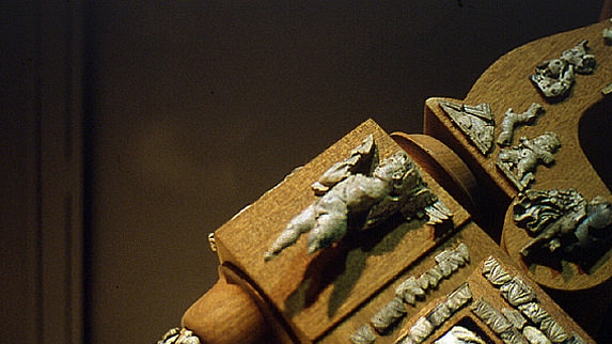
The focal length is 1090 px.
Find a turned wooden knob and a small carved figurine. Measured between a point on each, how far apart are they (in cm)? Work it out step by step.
Turned wooden knob: pixel (241, 333), depth ≈ 59.6 cm
Small carved figurine: pixel (361, 200), depth ≈ 59.2 cm
Offset across the image ≈ 9.7 cm
Depth offset = 59.6 − 59.2 = 0.4 cm
Straight-line distance = √(offset across the image² + depth offset²) = √(9.7² + 0.4²) = 9.7 cm
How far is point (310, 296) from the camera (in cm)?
58.8
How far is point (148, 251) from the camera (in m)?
0.783
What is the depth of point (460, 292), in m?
0.590
